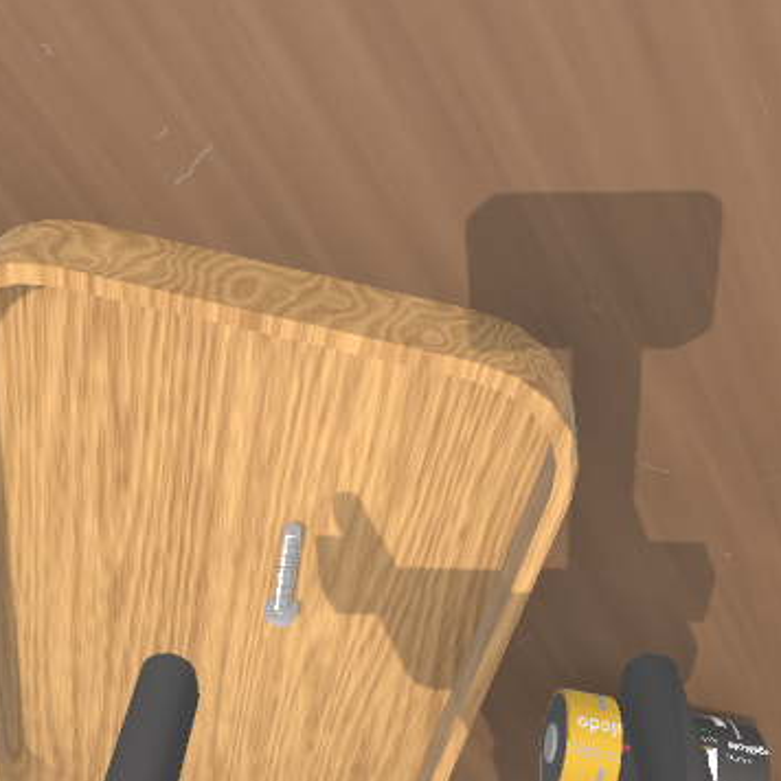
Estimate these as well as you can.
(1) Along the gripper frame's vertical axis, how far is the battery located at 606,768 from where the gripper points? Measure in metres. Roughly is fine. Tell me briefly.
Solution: That's 0.13 m down, gripper frame.
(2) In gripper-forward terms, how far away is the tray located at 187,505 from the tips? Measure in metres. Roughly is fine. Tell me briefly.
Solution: 0.11 m in the pointing direction.
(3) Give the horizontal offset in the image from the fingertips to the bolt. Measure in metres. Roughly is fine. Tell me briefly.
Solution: It comes to 0.03 m left.
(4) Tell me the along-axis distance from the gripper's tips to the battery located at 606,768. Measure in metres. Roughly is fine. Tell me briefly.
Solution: Estimated 0.08 m.
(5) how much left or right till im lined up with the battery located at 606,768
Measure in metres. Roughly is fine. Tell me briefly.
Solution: Maybe 0.06 m right.
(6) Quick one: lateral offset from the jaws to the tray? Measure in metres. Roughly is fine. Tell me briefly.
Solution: Around 0.06 m left.
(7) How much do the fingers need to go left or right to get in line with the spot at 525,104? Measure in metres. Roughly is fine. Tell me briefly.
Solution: Should be 0.02 m right.
